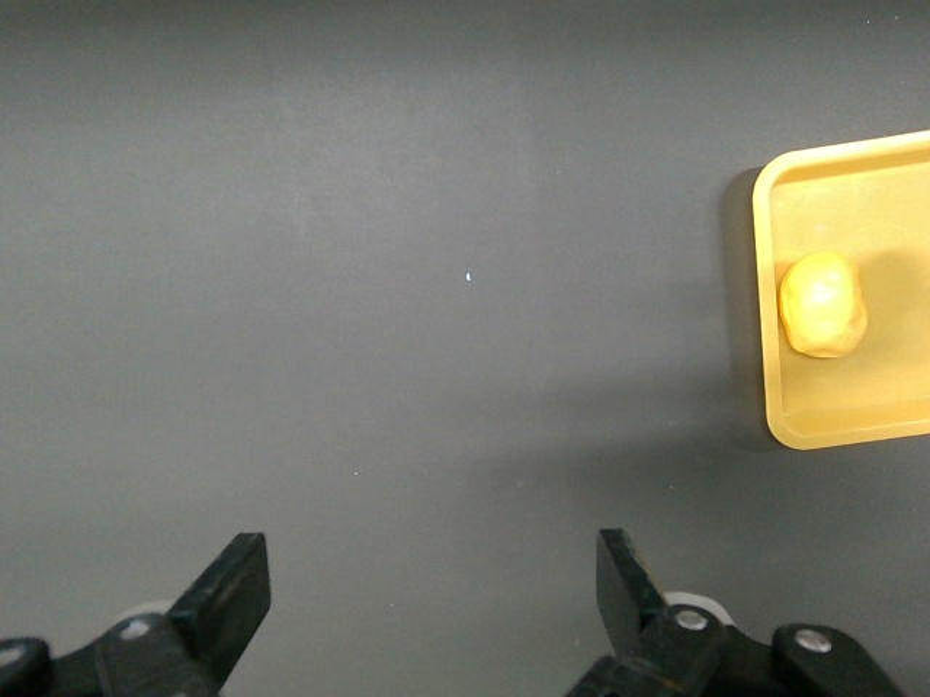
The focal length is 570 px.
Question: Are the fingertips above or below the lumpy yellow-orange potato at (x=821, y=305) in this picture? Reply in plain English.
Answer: The fingertips appear below the lumpy yellow-orange potato at (x=821, y=305) in the picture.

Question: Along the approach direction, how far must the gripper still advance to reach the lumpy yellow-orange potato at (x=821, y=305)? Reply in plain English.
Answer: The fingertips would come level with the lumpy yellow-orange potato at (x=821, y=305) after a forward move of 30.4 centimetres.

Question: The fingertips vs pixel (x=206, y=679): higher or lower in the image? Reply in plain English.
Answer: The fingertips are higher in the image.

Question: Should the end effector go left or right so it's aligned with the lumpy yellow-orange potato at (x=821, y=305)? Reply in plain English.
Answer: To bring the tool in line with the lumpy yellow-orange potato at (x=821, y=305), nudge it right.

